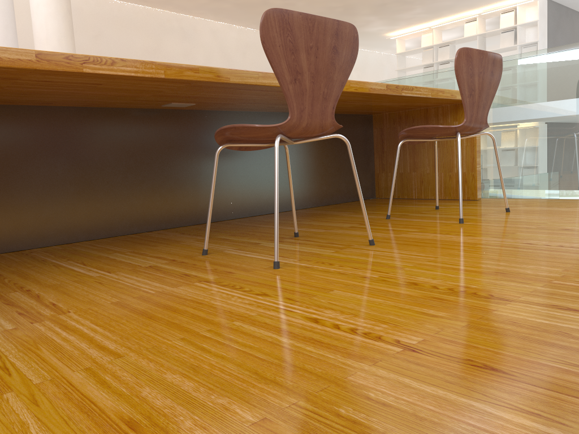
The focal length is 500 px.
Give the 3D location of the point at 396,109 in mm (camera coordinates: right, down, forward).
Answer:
(649, -653, 3038)

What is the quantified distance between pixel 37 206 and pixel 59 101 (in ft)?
1.39

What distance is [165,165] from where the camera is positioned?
234cm

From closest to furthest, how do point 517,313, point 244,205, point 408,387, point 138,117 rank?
point 408,387, point 517,313, point 138,117, point 244,205

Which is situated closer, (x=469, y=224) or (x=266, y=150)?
(x=469, y=224)

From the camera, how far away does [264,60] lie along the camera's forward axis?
32.0ft

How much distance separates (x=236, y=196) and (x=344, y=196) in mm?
837

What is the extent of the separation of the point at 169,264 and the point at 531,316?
39.7 inches

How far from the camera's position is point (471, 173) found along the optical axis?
2865 millimetres

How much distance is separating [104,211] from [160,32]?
6.95 meters

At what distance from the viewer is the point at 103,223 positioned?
2.16m

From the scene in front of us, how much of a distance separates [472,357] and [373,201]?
251 cm

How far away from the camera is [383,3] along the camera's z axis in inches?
330

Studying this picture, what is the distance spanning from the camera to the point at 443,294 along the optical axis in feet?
3.35

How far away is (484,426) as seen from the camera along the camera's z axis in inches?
20.6

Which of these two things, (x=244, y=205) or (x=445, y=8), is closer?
(x=244, y=205)

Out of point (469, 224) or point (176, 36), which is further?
point (176, 36)

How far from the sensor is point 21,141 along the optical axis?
1.93 metres

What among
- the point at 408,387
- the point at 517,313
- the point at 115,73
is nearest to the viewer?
the point at 408,387

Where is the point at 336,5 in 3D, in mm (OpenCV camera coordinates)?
(789, -3571, 8479)

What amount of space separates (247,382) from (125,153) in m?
1.75

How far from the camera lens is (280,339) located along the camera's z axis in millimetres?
816

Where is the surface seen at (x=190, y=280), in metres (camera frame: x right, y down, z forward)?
(-0.25, 0.16, 1.28)
